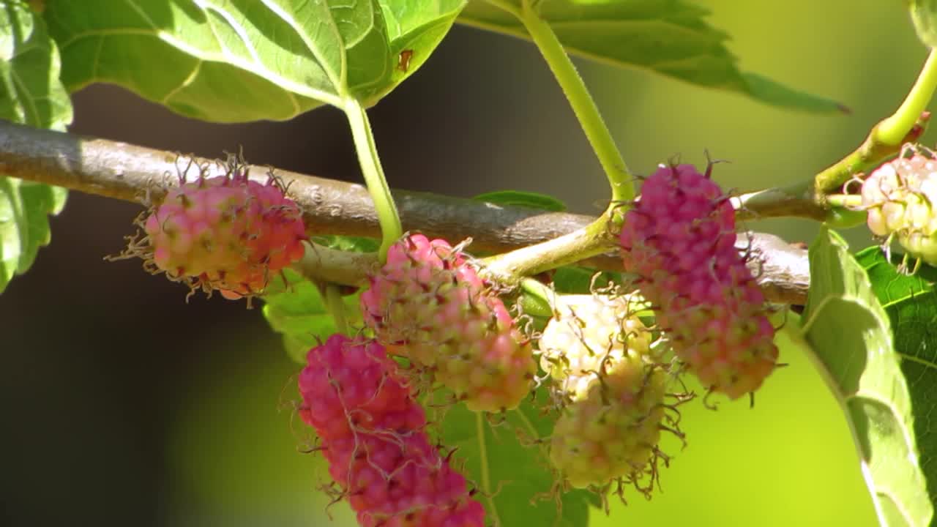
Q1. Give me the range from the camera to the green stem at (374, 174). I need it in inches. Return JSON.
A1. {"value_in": 7}

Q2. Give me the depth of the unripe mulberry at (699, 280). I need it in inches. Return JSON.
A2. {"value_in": 6}

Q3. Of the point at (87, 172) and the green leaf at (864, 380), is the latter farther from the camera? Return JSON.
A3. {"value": false}

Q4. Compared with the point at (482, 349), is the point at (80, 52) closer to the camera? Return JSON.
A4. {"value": false}

